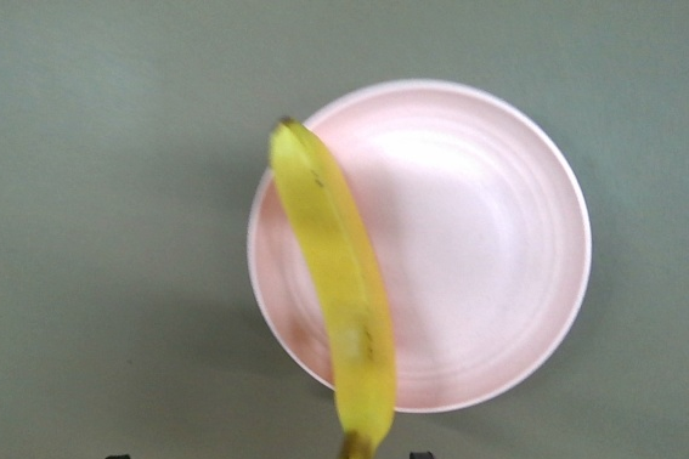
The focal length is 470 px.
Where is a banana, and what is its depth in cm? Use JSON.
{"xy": [309, 181], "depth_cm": 26.2}
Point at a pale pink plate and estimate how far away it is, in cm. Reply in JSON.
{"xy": [468, 197], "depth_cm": 27.9}
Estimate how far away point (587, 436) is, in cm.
29.5
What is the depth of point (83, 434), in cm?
42.6
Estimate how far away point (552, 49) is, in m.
0.253
